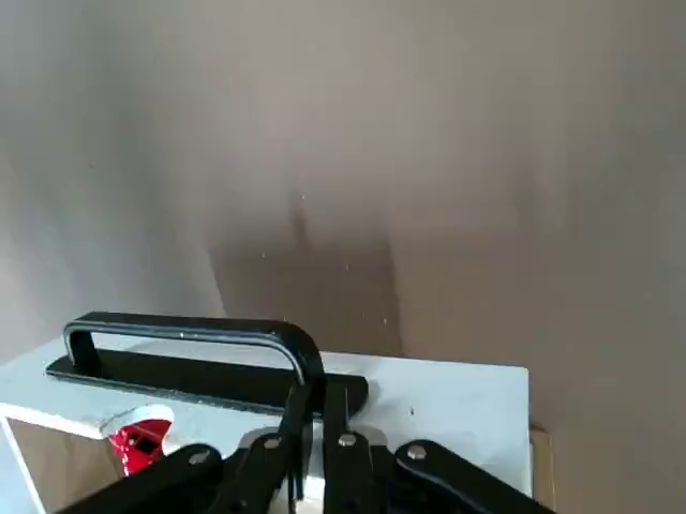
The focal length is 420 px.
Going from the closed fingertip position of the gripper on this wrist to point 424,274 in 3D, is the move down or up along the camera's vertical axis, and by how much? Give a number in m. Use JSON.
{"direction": "up", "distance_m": 0.043}

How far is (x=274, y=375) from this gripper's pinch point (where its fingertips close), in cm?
3.2

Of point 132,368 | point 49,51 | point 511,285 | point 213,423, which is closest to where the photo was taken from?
point 213,423

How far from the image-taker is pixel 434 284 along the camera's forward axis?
0.305 metres

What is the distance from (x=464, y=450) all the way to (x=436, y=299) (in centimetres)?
16.8

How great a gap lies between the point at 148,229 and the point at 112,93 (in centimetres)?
12.6

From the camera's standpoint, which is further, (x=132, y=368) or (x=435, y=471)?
(x=132, y=368)

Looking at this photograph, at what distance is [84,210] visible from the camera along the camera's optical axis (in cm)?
43.3

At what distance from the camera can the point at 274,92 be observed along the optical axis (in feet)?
0.998

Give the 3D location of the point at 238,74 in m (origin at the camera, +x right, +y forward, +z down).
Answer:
(-0.080, 0.311, -0.139)

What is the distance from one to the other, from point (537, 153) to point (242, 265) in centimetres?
25.1

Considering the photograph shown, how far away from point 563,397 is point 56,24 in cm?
51.8

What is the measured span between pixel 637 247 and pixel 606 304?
0.133ft

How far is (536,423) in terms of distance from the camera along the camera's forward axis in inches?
12.16

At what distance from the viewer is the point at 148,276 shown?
16.81 inches

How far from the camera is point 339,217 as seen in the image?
1.042ft

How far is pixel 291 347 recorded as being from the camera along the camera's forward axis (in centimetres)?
15.5

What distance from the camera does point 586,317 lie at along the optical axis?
10.61 inches

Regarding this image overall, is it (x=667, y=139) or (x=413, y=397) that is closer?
(x=413, y=397)

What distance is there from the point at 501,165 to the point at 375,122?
8.7cm

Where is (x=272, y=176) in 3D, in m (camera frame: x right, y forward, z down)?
(-0.057, 0.329, -0.066)

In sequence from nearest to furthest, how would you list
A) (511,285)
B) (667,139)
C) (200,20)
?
(667,139) → (511,285) → (200,20)

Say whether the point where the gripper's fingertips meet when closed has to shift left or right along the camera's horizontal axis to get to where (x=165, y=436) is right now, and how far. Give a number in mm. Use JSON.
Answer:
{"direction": "left", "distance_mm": 63}

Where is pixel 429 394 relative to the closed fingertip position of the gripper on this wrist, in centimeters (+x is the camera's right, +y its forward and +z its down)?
(4.4, 1.6, 0.2)

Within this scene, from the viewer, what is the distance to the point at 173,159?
0.363 meters

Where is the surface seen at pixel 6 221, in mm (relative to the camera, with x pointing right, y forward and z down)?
(-406, 495, -46)
